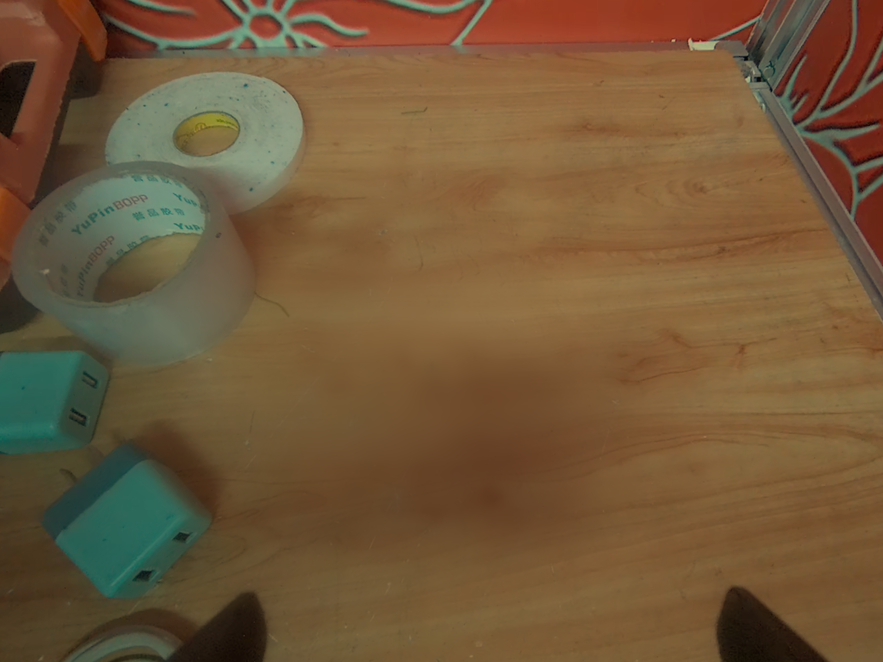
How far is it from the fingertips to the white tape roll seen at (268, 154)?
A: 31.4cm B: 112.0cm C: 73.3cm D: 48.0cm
A
